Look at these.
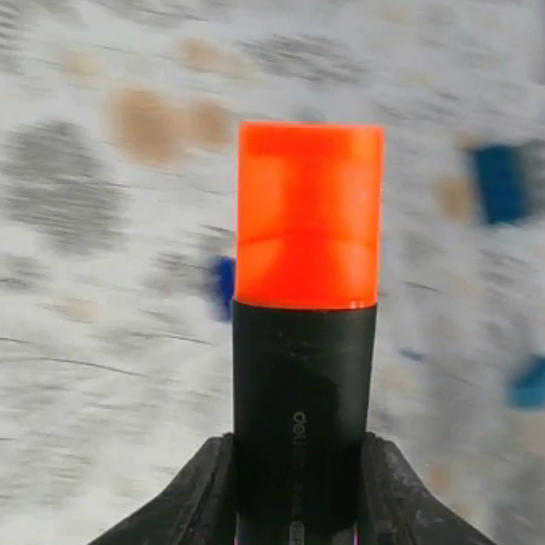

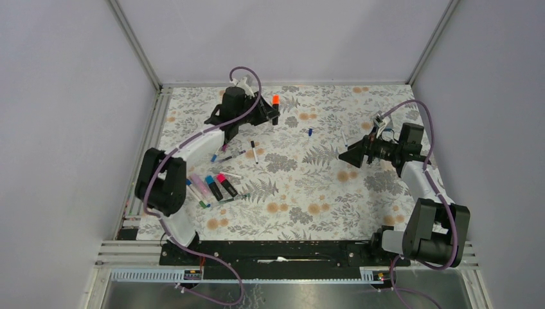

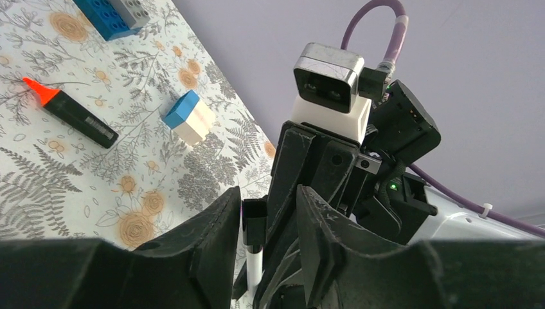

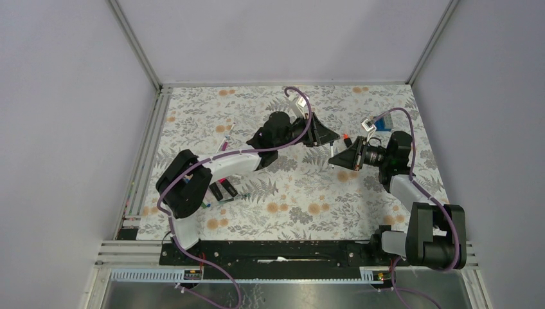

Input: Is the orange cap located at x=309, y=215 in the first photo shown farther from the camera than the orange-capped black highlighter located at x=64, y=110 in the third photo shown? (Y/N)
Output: N
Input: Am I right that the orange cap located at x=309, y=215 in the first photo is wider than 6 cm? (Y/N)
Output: N
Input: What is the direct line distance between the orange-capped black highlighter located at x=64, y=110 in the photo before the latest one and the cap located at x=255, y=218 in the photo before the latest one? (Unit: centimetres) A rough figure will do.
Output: About 27 cm
